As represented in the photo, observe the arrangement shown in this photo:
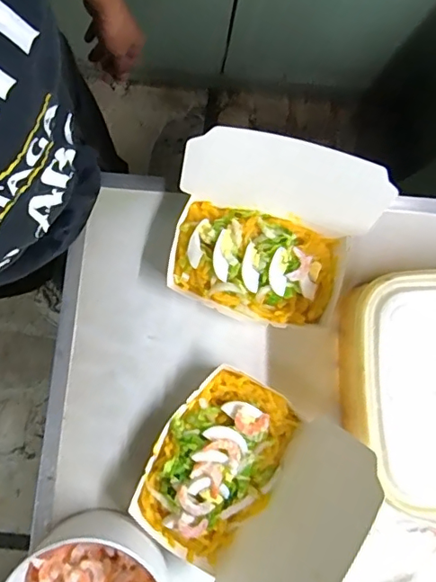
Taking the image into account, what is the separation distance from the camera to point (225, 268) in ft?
1.768

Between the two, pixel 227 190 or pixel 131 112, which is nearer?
pixel 227 190

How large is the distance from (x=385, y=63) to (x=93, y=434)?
97.4 cm

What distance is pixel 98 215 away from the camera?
0.569m

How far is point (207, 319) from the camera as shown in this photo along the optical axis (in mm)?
574

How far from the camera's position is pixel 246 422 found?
533mm

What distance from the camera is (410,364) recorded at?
1.614ft

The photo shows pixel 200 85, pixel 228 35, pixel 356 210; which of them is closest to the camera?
pixel 356 210

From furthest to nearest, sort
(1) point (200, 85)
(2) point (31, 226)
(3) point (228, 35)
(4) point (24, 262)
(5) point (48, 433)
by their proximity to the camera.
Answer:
(1) point (200, 85) → (3) point (228, 35) → (5) point (48, 433) → (4) point (24, 262) → (2) point (31, 226)

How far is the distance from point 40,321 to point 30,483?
0.376 m

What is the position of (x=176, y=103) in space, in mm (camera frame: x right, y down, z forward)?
(-113, -518, 1343)

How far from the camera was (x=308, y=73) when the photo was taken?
1.191 m

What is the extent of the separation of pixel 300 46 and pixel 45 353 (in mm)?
953

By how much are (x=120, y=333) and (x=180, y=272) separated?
0.325 feet

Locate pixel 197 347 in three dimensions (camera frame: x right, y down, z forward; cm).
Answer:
(-2.4, 6.1, 57.3)

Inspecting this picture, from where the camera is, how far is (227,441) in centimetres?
53.2

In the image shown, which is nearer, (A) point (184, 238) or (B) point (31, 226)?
(B) point (31, 226)

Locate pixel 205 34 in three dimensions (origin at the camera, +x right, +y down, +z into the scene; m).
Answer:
(-0.027, -0.589, 1.101)

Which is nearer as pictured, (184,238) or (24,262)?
(24,262)

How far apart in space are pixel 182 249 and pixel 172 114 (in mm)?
913

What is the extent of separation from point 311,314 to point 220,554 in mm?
256

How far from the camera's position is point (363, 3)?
3.231 ft

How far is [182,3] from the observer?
3.356 feet
